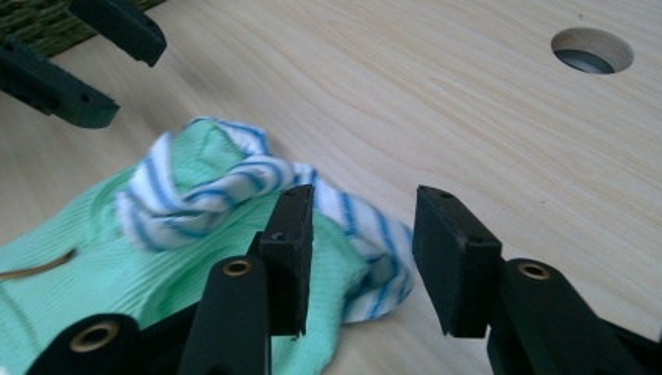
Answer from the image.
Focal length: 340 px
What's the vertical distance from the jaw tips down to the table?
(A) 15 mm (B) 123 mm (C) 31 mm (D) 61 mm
D
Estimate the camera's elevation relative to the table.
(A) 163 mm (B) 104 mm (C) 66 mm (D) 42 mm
A
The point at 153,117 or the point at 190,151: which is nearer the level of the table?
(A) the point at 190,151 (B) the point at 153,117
B
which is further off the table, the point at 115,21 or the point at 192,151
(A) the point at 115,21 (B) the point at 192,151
A
